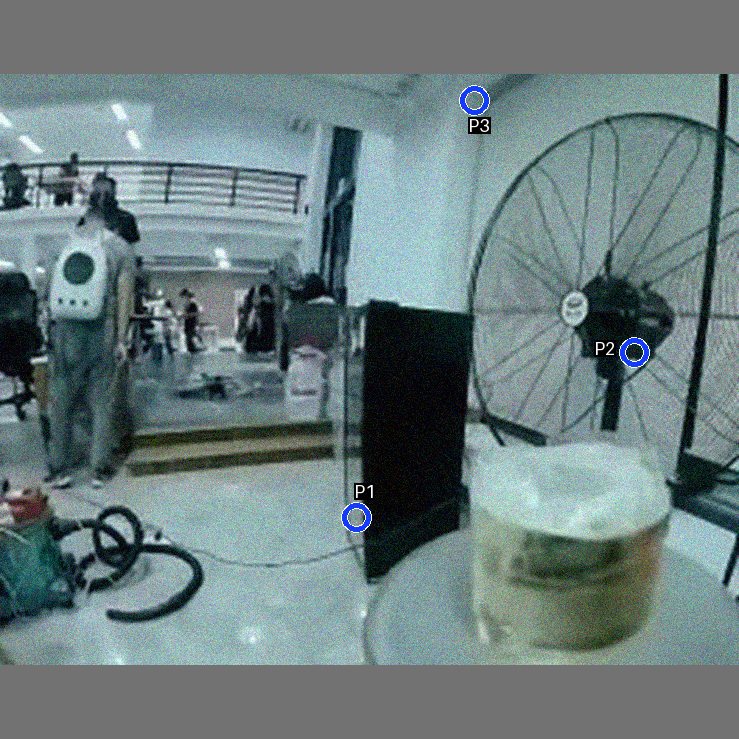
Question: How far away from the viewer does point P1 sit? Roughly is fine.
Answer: 1.8m

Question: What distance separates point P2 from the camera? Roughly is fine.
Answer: 0.7m

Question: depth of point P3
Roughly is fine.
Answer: 2.8m

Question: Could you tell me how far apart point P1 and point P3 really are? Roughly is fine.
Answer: 2.8m

